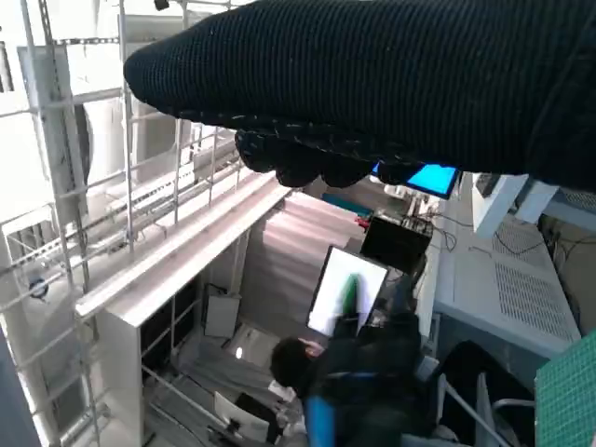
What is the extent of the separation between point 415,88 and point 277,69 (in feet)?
0.079

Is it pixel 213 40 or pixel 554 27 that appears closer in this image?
pixel 554 27

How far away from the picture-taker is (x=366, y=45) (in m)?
0.060

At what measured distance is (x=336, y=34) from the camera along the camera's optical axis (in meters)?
0.061

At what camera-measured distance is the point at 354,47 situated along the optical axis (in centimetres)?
6.1

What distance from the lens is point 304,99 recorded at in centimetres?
6.6

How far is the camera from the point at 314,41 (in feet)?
0.204

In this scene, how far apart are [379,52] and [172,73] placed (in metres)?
0.041

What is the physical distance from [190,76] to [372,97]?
0.036 meters

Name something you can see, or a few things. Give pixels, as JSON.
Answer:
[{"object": "person", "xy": [345, 382]}]

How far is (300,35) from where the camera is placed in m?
0.063

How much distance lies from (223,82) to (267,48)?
0.43 inches

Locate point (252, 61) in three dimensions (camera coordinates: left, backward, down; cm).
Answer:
(0.8, -6.7, -2.9)

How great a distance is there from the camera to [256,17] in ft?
0.221

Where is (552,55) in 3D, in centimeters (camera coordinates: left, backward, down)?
(-3.4, -5.0, -2.2)

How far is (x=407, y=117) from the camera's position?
61 millimetres
